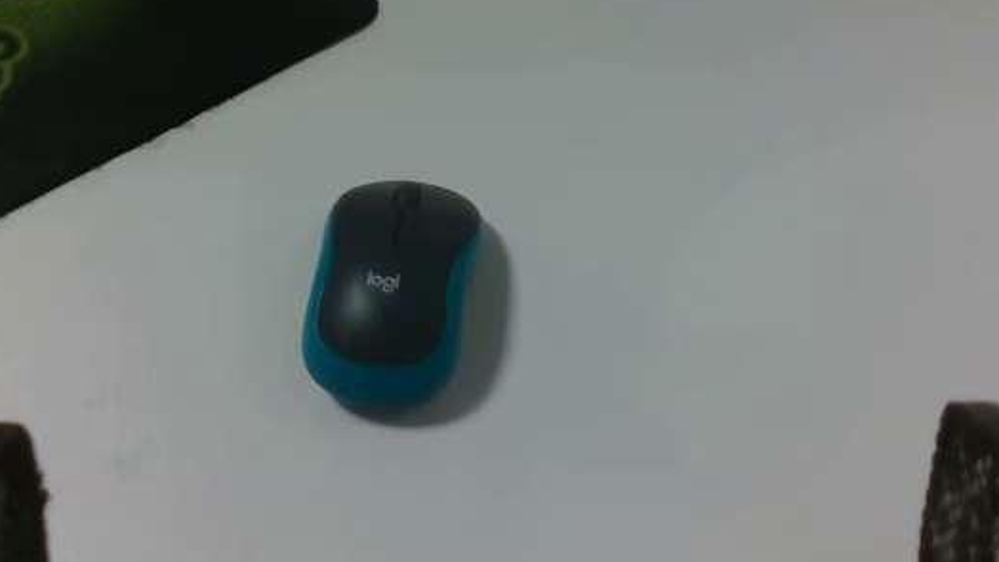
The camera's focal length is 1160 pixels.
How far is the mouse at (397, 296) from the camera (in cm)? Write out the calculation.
True size ≈ 5.1 cm
Opposite edges: (315, 279), (462, 310)
Apparent size = √((462 − 315)² + (310 − 279)²) = 150 px
Distance from the camera = focal length × true size / apparent size = 1160 × 5.1 / 150 = 39.4 cm
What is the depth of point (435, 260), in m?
0.398
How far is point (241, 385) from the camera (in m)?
0.410
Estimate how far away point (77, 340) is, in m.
0.422
